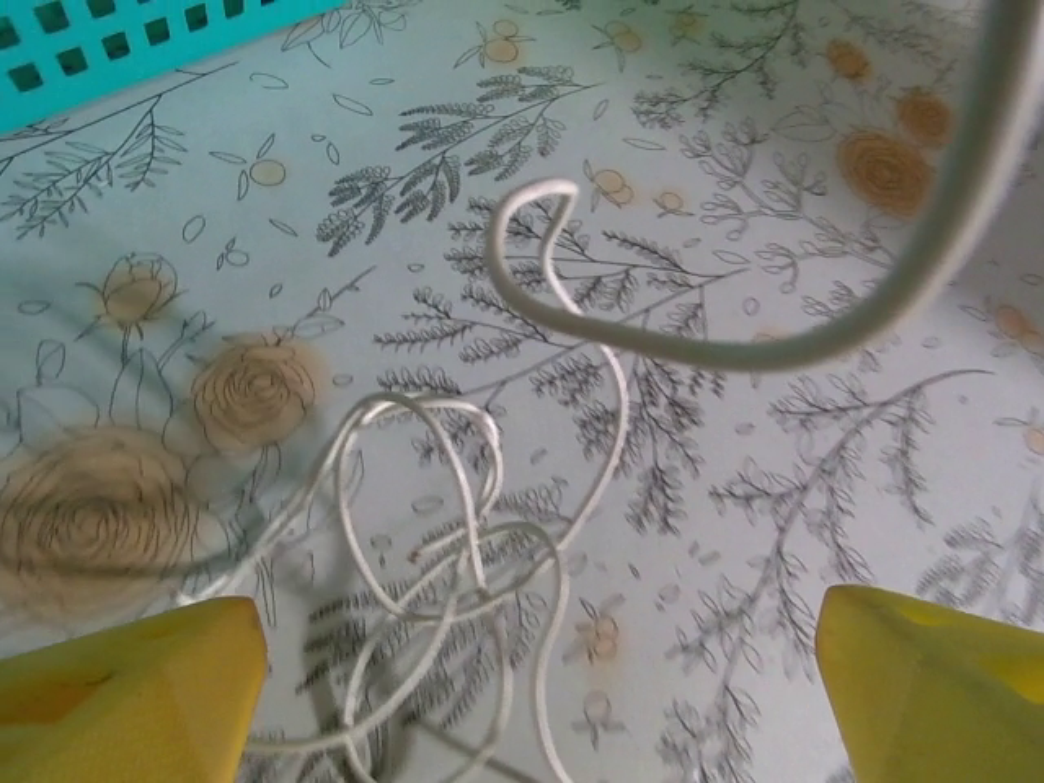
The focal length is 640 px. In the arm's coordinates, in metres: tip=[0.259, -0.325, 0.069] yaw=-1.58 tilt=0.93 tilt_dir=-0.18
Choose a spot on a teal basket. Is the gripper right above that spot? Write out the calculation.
Teal basket: at (70, 53)
Spot straight below the gripper: (490, 650)
Error right in the image ≈ -0.105 m
Error up in the image ≈ 0.126 m
Image right, in the arm's axes = (cos(yaw), sin(yaw)) = (cos(-1.58), sin(-1.58)) = (-0.009, -1.000)
Image up, in the arm's axes = (-sin(yaw), cos(yaw)) = (1.000, -0.009)
Move = error right * image right + error up * image up = -0.105 * (-0.009, -1.000) + 0.126 * (1.000, -0.009) = (0.127, 0.104) m
Target = tip + move = (0.259, -0.325) + (0.127, 0.104) = (0.386, -0.221) m
Length of the move = sqrt(0.127^2 + 0.104^2) = 0.164 m
Lined up (within 0.02 m)? 0.164 >= 0.02, so no
